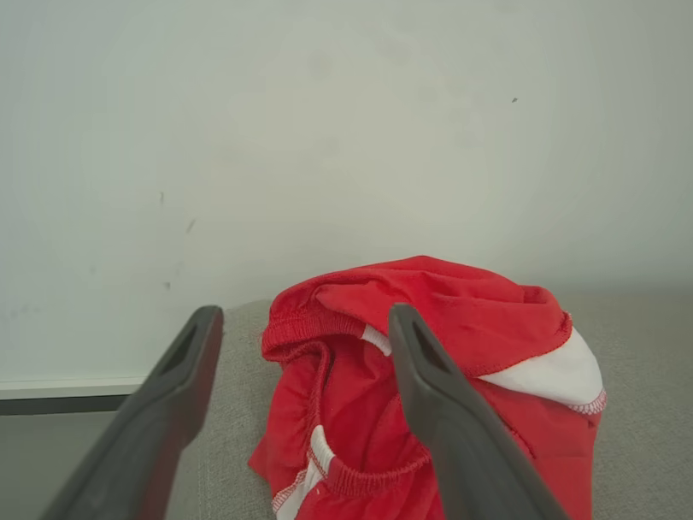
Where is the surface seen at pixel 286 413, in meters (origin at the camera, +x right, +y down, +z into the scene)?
(-0.035, 0.091, 0.238)

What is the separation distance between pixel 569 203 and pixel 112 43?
0.56 meters

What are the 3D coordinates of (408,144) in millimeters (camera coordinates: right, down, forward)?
(70, -130, 496)

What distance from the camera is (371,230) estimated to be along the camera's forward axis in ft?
1.79

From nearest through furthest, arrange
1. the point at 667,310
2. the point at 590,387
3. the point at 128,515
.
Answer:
the point at 128,515
the point at 590,387
the point at 667,310

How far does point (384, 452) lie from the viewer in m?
0.20

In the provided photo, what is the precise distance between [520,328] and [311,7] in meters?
0.35

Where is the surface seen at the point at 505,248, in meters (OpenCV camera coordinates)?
(0.224, -0.015, 0.604)

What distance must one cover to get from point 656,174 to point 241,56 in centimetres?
54.6

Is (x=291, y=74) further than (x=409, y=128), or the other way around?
(x=409, y=128)

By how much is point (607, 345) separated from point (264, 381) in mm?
359

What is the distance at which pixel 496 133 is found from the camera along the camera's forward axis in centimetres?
50.8

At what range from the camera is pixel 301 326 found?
0.25 meters

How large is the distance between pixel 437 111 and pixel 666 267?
49.3cm

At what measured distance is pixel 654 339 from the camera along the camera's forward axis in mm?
470

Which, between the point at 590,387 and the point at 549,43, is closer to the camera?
the point at 590,387

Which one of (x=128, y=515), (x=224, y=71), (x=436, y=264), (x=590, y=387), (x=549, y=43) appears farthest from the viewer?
(x=549, y=43)

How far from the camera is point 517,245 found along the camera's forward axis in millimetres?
606

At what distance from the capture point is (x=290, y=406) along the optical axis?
0.24m

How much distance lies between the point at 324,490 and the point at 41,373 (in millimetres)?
558

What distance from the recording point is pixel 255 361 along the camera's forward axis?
34.4 centimetres

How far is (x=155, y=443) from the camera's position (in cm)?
6.8

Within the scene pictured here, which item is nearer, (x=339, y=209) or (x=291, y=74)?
(x=291, y=74)
